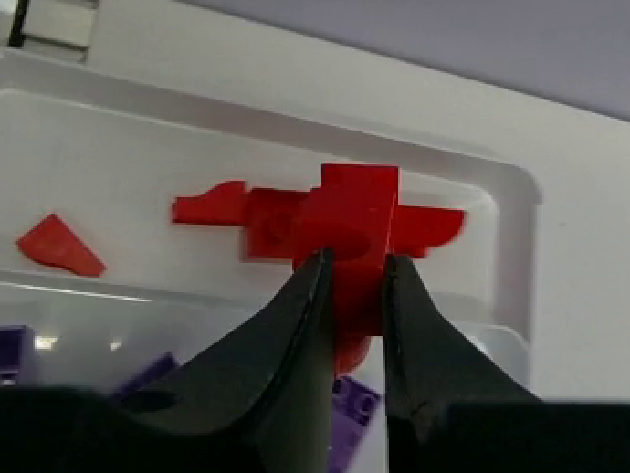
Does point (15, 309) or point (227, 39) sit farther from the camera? Point (227, 39).
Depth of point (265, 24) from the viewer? 0.377 m.
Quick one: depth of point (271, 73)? 0.366 m.
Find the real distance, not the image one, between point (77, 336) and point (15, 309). 0.027 m.
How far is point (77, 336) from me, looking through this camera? 0.316 m.
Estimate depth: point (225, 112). 0.334 m.
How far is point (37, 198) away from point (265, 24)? 0.144 m.
